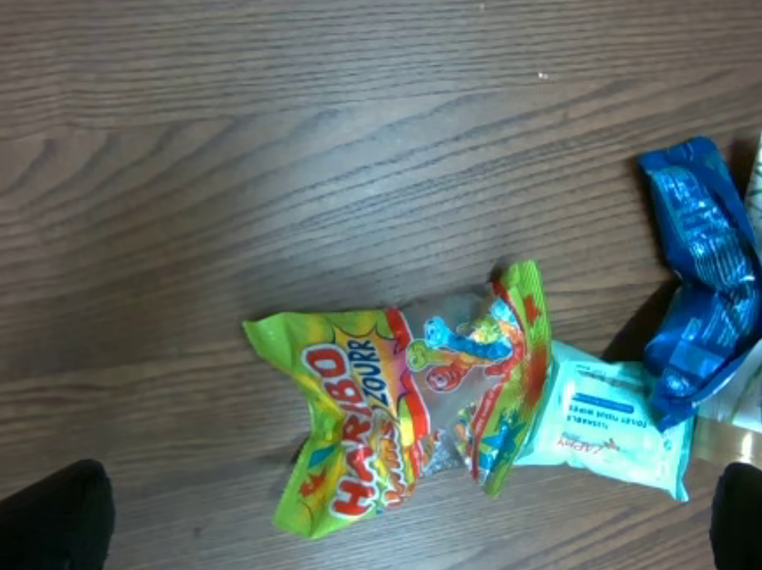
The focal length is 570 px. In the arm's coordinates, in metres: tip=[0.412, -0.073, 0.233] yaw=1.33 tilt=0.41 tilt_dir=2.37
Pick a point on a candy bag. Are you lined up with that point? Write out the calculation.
Candy bag: at (596, 434)
Where the gripper would land: (316, 317)
Gap right in the image: about 0.164 m
Gap up in the image: about -0.074 m
Image right, in the arm's axes = (cos(yaw), sin(yaw)) = (cos(1.33), sin(1.33)) = (0.238, 0.971)
Image up, in the arm's axes = (-sin(yaw), cos(yaw)) = (-0.971, 0.238)
Move = gap right * image right + gap up * image up = 0.164 * (0.238, 0.971) + (-0.074) * (-0.971, 0.238) = (0.111, 0.142) m
New position = tip + move = (0.412, -0.073) + (0.111, 0.142) = (0.523, 0.069) m
Distance to move = sqrt(0.111^2 + 0.142^2) = 0.180 m
Lined up (within 0.02 m)? 0.180 >= 0.02, so no
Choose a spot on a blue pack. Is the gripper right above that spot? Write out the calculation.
Blue pack: at (720, 314)
Where the gripper would land: (316, 317)
Gap right in the image: about 0.234 m
Gap up in the image: about -0.002 m
Image right, in the arm's axes = (cos(yaw), sin(yaw)) = (cos(1.33), sin(1.33)) = (0.238, 0.971)
Image up, in the arm's axes = (-sin(yaw), cos(yaw)) = (-0.971, 0.238)
Move = gap right * image right + gap up * image up = 0.234 * (0.238, 0.971) + (-0.002) * (-0.971, 0.238) = (0.058, 0.227) m
New position = tip + move = (0.412, -0.073) + (0.058, 0.227) = (0.470, 0.154) m
Distance to move = sqrt(0.058^2 + 0.227^2) = 0.234 m
Lined up (within 0.02 m)? 0.234 >= 0.02, so no
